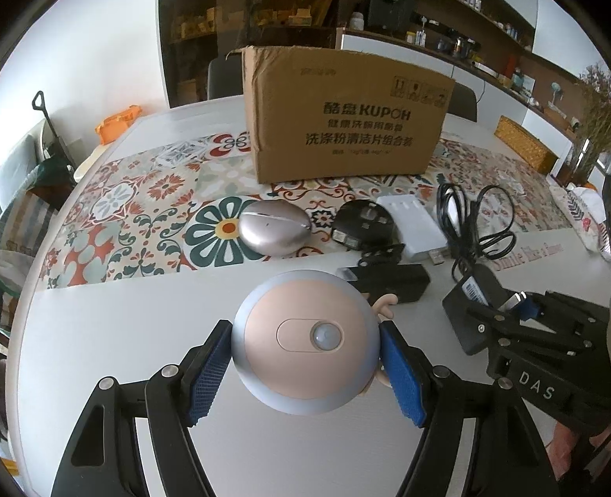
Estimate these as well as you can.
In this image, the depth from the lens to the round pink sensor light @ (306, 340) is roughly 0.093 m.
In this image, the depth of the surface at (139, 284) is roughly 0.173 m.
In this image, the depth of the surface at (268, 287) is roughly 0.106 m.
